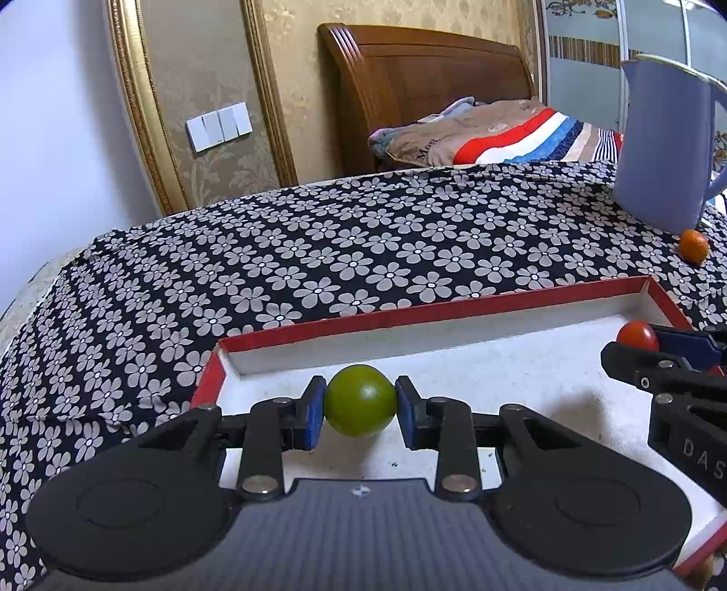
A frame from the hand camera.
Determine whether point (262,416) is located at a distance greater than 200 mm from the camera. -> No.
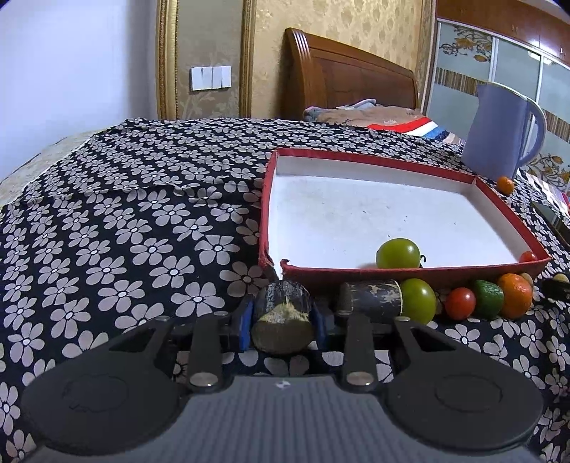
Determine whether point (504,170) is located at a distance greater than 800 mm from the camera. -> No.
